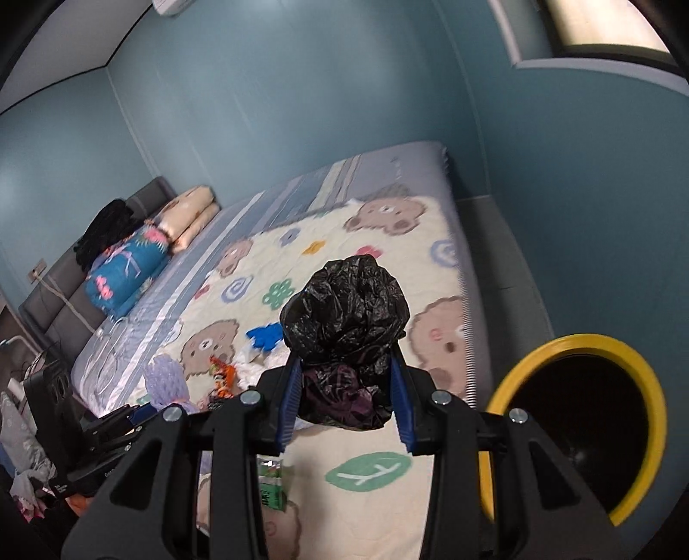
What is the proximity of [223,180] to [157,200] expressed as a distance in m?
0.755

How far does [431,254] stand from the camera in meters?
0.532

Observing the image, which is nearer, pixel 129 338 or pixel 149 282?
pixel 129 338

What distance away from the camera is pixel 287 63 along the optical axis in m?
1.238

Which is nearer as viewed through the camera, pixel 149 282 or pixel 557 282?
pixel 557 282

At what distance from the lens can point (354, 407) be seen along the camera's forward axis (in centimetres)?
10.8

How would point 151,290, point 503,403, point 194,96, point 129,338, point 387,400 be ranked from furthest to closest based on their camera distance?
point 194,96, point 151,290, point 129,338, point 503,403, point 387,400

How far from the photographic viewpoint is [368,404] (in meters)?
0.108

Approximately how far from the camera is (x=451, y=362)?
0.342 metres

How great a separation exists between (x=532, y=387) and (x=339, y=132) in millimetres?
1707

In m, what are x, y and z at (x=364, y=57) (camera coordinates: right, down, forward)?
(0.112, -1.316, 1.155)

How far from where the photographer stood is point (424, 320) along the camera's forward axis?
0.416 meters

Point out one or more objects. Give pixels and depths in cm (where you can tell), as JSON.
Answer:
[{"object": "black bag", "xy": [348, 331], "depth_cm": 10.9}, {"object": "yellow-rimmed bin", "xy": [645, 379]}]

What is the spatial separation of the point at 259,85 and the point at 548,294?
2.005 metres

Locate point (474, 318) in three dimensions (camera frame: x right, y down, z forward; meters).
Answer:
(0.219, 0.067, 0.411)

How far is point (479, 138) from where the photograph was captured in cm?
134.1

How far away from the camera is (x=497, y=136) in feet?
3.249

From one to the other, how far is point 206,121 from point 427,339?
2162 millimetres
